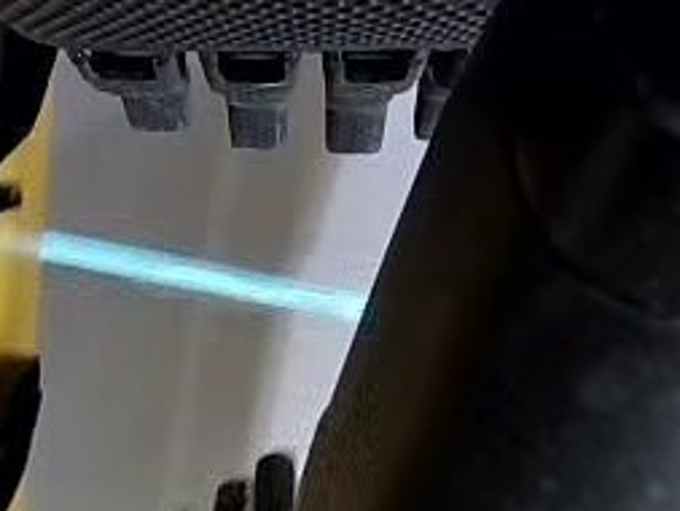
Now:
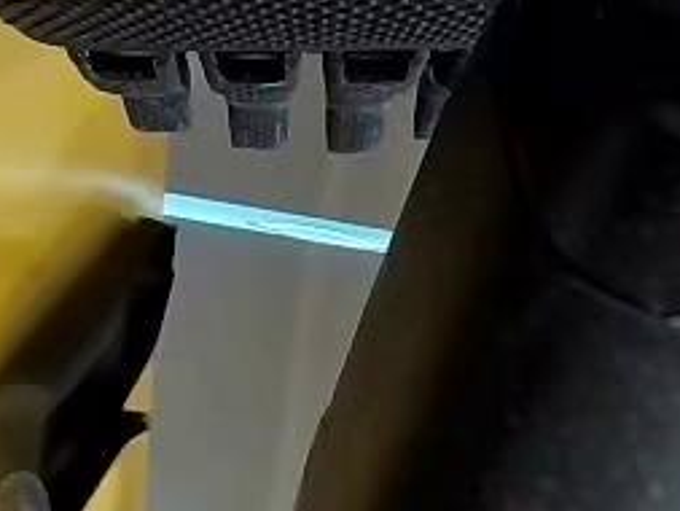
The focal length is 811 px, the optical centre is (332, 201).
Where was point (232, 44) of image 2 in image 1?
on the gripper
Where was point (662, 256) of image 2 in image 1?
on the gripper
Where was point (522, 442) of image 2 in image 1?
on the gripper
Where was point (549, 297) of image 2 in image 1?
on the gripper
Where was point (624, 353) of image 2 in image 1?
on the gripper
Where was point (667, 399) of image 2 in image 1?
on the gripper
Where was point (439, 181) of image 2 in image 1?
on the gripper
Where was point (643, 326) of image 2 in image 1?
on the gripper
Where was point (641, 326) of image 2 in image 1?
on the gripper
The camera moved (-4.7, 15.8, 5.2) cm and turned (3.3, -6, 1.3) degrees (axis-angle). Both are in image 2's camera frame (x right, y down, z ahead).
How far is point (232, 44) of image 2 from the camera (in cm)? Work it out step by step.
Same point in image 1: it moves with the camera, so can't triangulate
Depth ≈ 8.5 cm
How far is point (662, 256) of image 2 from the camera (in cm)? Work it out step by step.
Same point in image 1: it moves with the camera, so can't triangulate
Depth ≈ 6.1 cm
